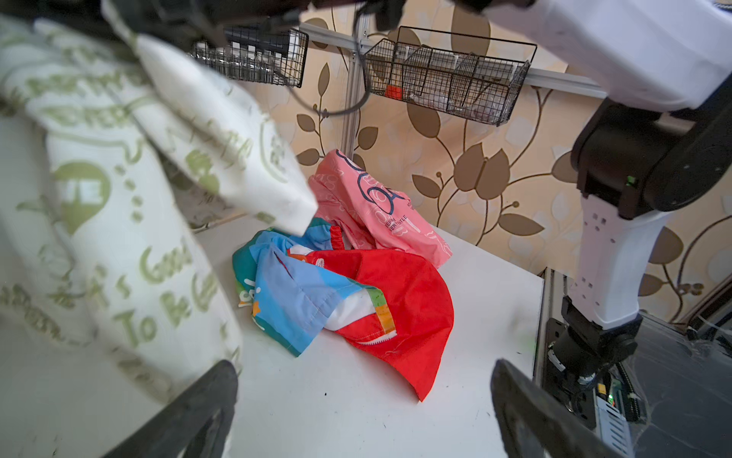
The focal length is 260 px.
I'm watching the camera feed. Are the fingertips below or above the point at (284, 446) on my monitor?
above
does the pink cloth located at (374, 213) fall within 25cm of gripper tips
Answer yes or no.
no
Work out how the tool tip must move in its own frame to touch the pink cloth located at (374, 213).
right by 2.3cm, down by 10.8cm, forward by 38.6cm
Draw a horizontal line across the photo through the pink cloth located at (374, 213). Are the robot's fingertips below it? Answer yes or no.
yes
